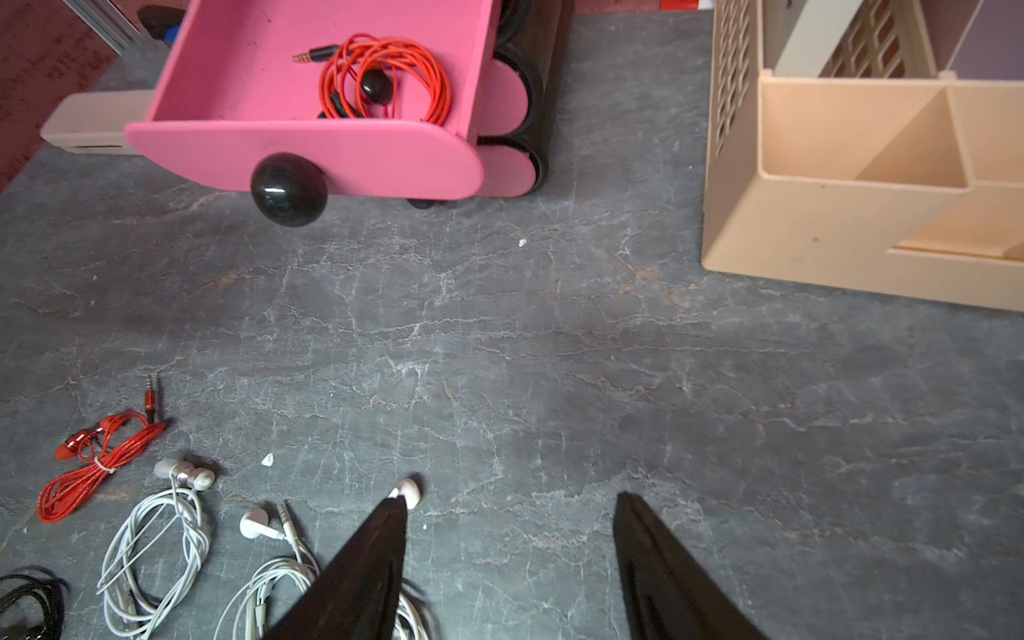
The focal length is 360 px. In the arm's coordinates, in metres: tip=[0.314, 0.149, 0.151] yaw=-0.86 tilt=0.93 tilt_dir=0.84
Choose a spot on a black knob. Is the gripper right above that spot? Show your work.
Black knob: at (289, 183)
Spot straight below the gripper: (547, 509)
Gap right in the picture ≈ -0.095 m
Gap up in the picture ≈ 0.118 m
Picture right, in the arm's axes = (cos(yaw), sin(yaw)) = (cos(-0.86), sin(-0.86)) = (0.652, -0.758)
Picture up, in the arm's axes = (-sin(yaw), cos(yaw)) = (0.758, 0.652)
Move = gap right · picture right + gap up · picture up = -0.095 · (0.652, -0.758) + 0.118 · (0.758, 0.652) = (0.028, 0.149) m
New position = tip + move = (0.314, 0.149) + (0.028, 0.149) = (0.342, 0.298) m
Length of the move = √(0.028² + 0.149²) = 0.152 m
Lined up (within 0.02 m)? 0.152 ≥ 0.02, so no
